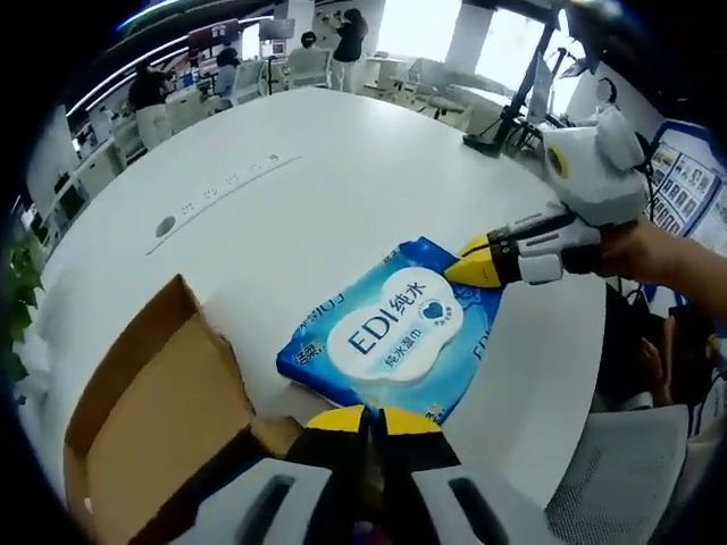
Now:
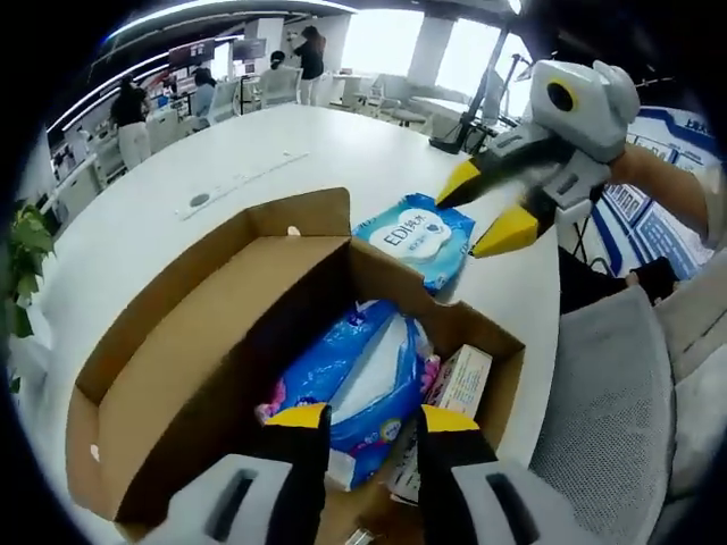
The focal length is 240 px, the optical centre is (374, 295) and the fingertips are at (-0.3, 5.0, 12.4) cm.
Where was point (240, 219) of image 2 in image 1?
[165, 297]
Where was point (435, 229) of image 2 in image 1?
[437, 315]
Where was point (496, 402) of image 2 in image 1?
out of view
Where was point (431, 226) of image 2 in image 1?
[431, 307]
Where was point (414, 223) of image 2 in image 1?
[404, 301]
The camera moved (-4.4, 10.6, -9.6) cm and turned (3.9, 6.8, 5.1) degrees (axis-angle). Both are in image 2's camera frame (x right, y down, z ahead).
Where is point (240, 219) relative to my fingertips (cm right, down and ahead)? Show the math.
Match in image 1: (165, 297)
Lens distortion: too large to triangulate
Depth ≈ 23.3 cm
Right of the camera ≈ -15.4 cm
Down from the camera ≈ -8.7 cm
From the fingertips = (right, down, depth) − fingertips = (-15.4, -8.7, 23.3) − (-0.3, 5.0, 12.4) = (-15.1, -13.7, 10.9) cm
If I closed now, would that point be between the fingertips? no
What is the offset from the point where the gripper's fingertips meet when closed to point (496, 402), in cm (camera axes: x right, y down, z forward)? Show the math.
Match in image 1: out of view, so can't triangulate
Depth ≈ 13.5 cm
Right of the camera ≈ 8.3 cm
Down from the camera ≈ 7.2 cm
From the fingertips = (right, down, depth) − fingertips = (8.3, 7.2, 13.5) − (-0.3, 5.0, 12.4) = (8.6, 2.2, 1.1) cm
If I closed now, would that point be between the fingertips? no
